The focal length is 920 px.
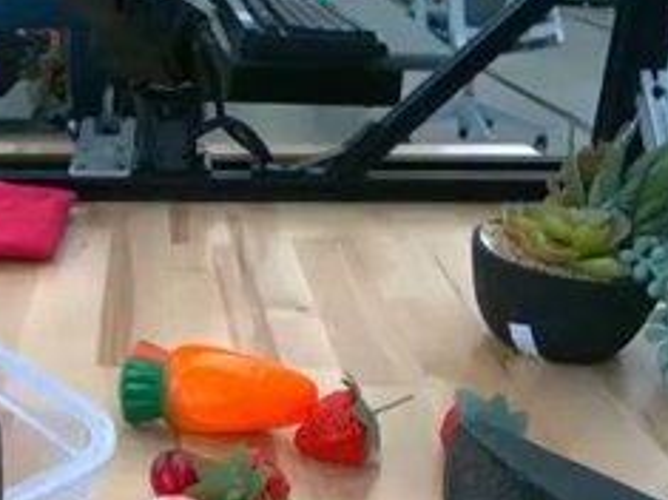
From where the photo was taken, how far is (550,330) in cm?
51.5

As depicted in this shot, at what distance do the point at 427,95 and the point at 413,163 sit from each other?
66 mm

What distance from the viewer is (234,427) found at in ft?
1.386

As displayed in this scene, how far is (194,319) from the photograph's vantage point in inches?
21.78

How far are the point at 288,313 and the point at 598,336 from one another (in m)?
0.174

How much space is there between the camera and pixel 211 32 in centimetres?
71.2

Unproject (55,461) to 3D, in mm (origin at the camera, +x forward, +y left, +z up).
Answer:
(321, 102, -77)

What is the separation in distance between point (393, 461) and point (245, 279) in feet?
0.712

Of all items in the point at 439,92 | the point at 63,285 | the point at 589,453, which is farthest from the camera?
the point at 439,92

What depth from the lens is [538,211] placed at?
525 mm

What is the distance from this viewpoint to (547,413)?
484 mm

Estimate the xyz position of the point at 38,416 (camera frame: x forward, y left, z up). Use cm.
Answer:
(33.1, 11.1, -6.3)

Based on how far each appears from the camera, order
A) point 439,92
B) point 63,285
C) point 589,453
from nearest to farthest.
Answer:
point 589,453 < point 63,285 < point 439,92

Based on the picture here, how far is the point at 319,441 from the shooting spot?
0.420 metres

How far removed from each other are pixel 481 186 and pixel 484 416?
1.336 feet

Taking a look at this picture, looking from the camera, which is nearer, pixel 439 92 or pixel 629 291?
pixel 629 291

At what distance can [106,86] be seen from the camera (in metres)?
0.927

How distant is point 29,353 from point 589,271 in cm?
29.9

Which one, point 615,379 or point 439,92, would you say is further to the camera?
point 439,92

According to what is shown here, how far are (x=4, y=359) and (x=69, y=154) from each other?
0.468 meters

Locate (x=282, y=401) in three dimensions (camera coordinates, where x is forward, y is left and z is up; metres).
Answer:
(0.426, 0.025, -0.070)

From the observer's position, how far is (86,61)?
0.985 metres
